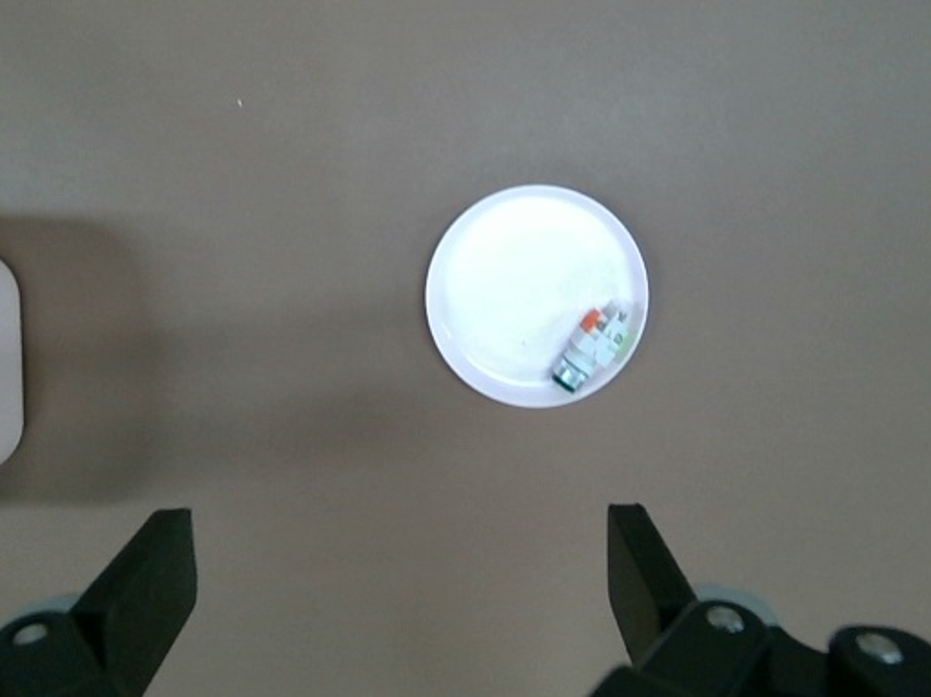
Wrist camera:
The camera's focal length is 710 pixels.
What's the camera depth reading for the white plate at <538, 256>?
About 593 mm from the camera.

Whether the white plate at <538, 256> is to the gripper's right.
Yes

Operator here: in the gripper camera, should I jog up or down to aim at the white plate at <538, 256>?
Go up.

